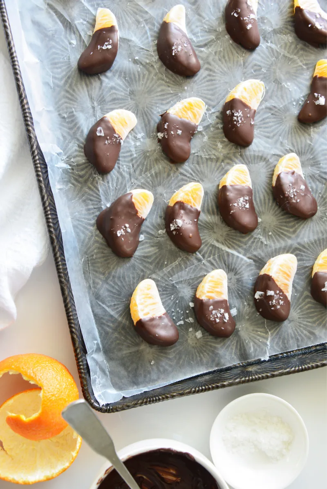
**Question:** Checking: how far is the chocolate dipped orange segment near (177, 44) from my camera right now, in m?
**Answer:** 0.488 m.

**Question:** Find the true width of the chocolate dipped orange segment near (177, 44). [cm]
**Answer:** 2.3 cm.

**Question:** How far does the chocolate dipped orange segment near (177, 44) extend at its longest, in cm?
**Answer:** 4.6 cm.

